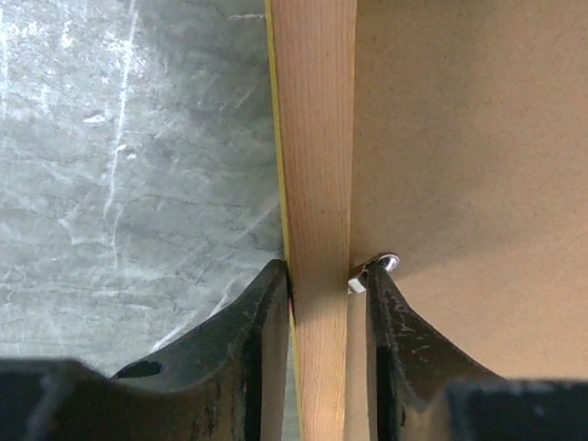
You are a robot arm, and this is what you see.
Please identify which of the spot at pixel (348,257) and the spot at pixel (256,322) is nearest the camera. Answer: The spot at pixel (256,322).
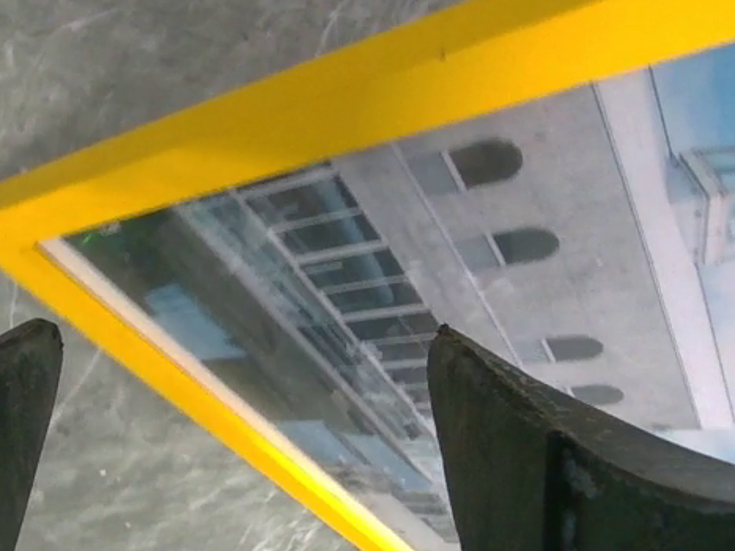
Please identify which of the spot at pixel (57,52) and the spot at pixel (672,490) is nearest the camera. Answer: The spot at pixel (672,490).
